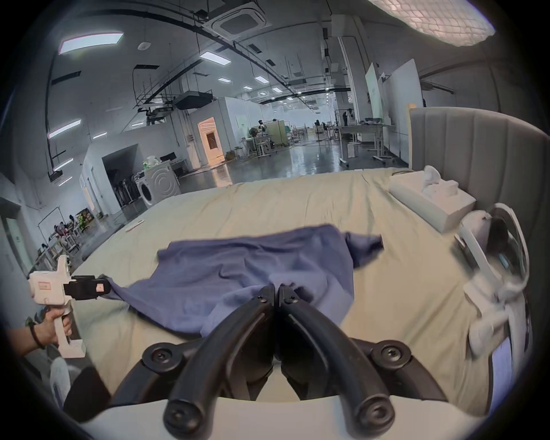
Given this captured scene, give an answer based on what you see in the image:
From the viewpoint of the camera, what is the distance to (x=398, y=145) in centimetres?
248.0

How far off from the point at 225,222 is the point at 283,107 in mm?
7264

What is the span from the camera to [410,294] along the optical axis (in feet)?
0.632

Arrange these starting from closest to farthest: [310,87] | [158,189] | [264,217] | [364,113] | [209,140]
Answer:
[264,217] < [158,189] < [364,113] < [310,87] < [209,140]

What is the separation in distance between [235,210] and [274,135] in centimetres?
647.3

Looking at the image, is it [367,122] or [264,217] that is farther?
[367,122]

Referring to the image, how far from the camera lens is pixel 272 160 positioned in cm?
448.5

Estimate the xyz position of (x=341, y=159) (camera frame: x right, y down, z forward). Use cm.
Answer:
(130.6, -120.1, 291.8)

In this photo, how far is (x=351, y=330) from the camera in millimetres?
182

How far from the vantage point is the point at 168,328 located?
210 mm

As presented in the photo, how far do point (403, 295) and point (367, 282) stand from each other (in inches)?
2.81

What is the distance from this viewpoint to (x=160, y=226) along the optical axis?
2.218 ft

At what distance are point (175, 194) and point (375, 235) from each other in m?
3.074

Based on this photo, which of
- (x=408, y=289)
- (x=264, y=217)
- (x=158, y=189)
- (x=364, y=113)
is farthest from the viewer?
(x=364, y=113)

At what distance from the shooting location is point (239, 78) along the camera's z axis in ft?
16.958

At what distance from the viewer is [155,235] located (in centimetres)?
59.9

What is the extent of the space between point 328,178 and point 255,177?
9.031 feet

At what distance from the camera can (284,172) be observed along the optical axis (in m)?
3.157

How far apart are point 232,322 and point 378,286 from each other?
0.265 m

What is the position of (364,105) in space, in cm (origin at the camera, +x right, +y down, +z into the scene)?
(284.3, -362.9, 383.0)

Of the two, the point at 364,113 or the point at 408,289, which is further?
the point at 364,113

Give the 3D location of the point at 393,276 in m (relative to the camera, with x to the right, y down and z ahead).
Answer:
(0.216, 0.102, 0.235)

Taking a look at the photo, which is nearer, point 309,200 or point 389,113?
point 309,200
